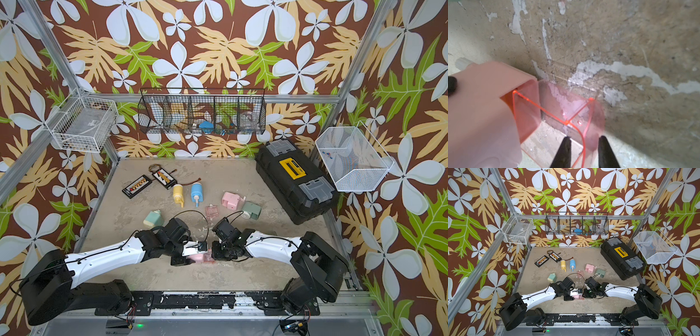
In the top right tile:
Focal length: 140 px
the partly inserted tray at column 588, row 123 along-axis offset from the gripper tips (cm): 1.9
